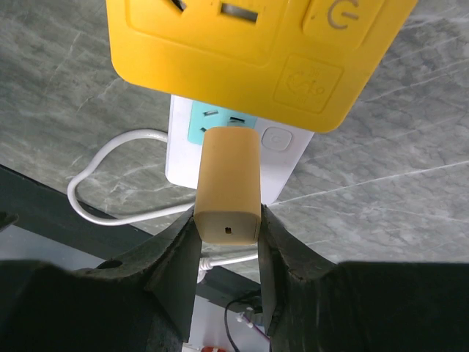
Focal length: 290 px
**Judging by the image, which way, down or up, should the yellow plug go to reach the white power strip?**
up

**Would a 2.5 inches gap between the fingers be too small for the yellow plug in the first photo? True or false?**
false

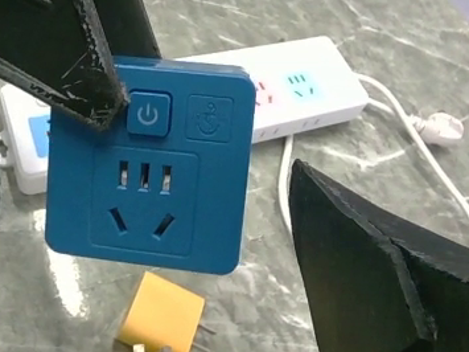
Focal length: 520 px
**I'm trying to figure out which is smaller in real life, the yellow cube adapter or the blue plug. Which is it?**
the yellow cube adapter

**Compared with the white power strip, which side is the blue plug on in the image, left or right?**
left

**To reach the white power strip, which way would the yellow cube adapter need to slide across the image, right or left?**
right

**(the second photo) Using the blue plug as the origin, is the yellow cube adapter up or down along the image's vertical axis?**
down

